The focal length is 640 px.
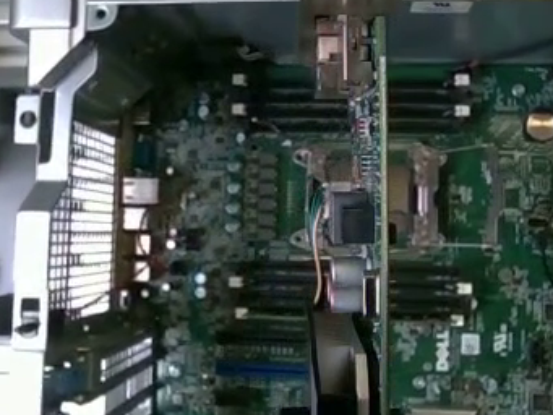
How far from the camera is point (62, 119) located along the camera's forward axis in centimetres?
31.8

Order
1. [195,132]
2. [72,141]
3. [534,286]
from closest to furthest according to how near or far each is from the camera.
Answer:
[72,141], [534,286], [195,132]

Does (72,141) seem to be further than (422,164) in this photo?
No

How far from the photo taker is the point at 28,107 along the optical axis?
0.32 m

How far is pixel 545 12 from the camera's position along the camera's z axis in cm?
30.4

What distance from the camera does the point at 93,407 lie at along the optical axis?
0.34 meters

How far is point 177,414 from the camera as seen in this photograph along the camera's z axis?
44.2 centimetres

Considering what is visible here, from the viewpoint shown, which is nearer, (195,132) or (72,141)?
(72,141)

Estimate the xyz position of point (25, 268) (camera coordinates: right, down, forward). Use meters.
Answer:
(-0.117, 0.028, 0.300)

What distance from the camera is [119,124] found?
419 millimetres

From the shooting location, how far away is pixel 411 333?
16.60 inches

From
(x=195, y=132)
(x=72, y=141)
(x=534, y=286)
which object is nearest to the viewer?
(x=72, y=141)

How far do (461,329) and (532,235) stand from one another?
7.7 cm

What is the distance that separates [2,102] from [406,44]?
0.30 m

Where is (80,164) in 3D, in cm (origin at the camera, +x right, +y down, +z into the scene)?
(-11.1, -2.4, 36.3)

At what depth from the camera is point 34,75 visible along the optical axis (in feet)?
1.01

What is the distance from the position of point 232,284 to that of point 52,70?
0.18m

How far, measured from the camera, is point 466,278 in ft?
1.37

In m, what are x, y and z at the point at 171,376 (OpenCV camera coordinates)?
(-0.072, 0.116, 0.444)

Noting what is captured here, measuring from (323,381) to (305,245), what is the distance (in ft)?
0.99

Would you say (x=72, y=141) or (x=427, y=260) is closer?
(x=72, y=141)

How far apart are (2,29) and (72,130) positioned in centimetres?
22.1

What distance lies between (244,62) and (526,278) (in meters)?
0.24
